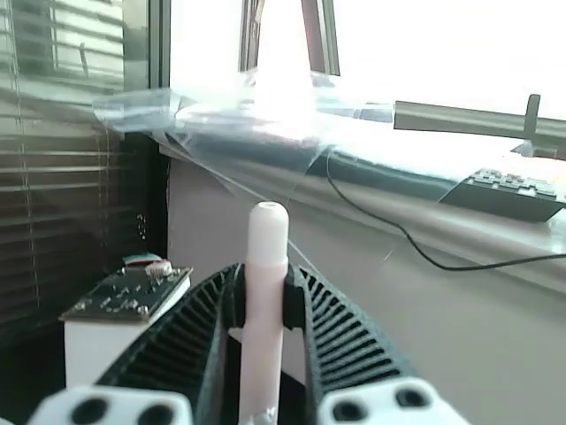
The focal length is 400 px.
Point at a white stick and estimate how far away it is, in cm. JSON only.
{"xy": [268, 230], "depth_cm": 12.1}
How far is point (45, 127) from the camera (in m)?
0.527
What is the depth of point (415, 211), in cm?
35.3
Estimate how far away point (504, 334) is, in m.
0.350
